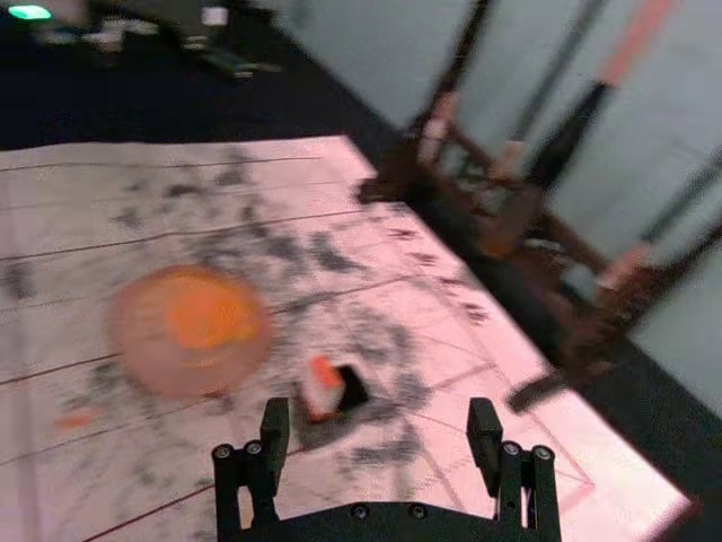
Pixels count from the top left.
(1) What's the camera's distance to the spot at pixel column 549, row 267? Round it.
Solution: 34 cm
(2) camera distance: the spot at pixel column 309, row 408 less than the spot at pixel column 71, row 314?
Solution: Yes
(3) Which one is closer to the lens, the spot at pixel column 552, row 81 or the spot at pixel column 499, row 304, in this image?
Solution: The spot at pixel column 552, row 81
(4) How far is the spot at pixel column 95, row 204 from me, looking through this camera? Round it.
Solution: 36 cm
